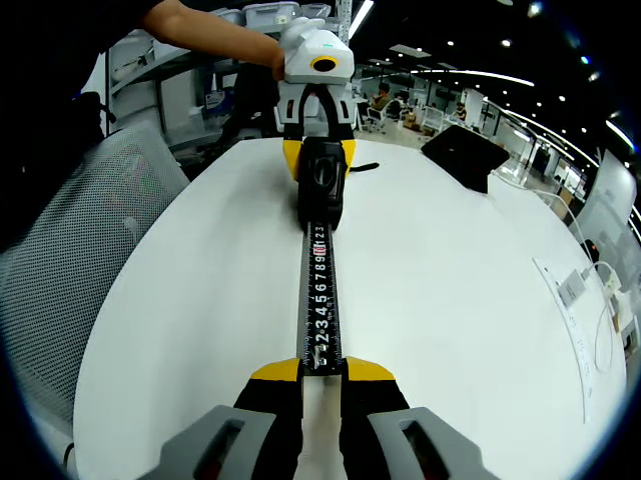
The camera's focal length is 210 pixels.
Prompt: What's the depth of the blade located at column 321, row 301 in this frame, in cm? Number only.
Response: 14.3

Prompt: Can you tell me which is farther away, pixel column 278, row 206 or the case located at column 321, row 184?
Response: pixel column 278, row 206

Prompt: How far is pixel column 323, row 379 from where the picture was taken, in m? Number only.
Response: 0.117

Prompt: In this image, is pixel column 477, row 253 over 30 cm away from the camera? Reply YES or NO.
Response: NO.

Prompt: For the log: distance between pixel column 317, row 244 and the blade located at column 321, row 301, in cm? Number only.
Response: 5.7

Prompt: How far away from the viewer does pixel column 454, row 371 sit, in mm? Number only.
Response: 119

